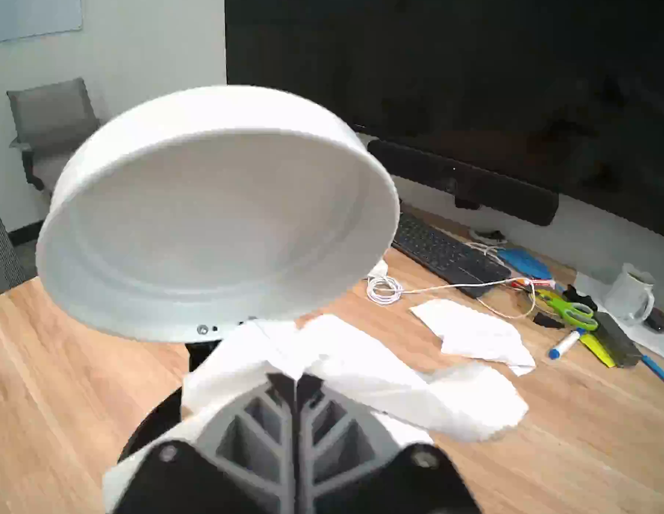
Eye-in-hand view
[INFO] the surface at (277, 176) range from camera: 0.182 metres
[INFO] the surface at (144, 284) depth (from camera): 0.210 metres
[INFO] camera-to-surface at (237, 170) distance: 0.172 metres
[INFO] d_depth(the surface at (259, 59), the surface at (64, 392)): 0.616 metres
